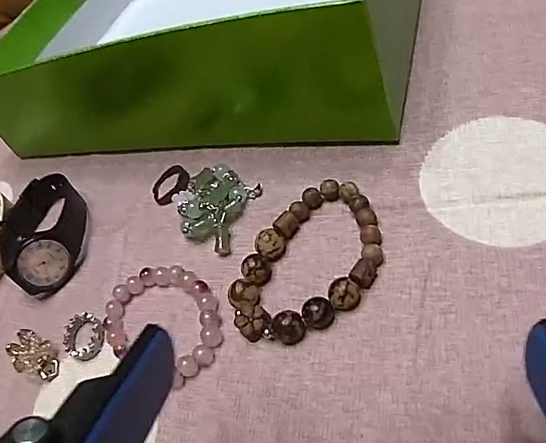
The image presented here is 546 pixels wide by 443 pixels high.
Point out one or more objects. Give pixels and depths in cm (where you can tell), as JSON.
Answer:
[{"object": "brown bead bracelet", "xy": [311, 263]}, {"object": "small dark ring", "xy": [170, 183]}, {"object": "silver ring", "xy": [84, 334]}, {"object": "gold brooch", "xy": [32, 356], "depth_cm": 20.0}, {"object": "pink bead bracelet", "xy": [168, 315]}, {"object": "green charm", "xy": [211, 211], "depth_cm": 21.3}]

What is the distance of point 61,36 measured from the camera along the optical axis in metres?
0.347

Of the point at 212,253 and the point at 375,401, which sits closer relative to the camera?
the point at 375,401

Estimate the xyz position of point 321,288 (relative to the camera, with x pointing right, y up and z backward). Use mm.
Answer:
(18, -25, -184)

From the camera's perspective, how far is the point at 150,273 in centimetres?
21.0

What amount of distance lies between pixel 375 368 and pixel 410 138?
10.4 cm

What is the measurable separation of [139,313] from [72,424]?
5.07 inches

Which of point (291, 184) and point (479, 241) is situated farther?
point (291, 184)

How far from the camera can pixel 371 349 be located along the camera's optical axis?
162 mm

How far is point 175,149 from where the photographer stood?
10.40 inches

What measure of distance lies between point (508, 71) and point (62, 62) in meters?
0.221

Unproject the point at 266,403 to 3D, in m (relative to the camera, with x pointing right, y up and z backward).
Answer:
(-0.004, -0.064, -0.165)

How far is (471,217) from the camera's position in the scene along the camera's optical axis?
176mm

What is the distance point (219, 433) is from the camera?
6.45 inches

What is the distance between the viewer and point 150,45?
0.198 metres

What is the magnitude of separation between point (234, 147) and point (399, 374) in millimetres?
141

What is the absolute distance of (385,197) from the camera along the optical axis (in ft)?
0.645

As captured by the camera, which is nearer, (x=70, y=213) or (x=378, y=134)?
(x=378, y=134)
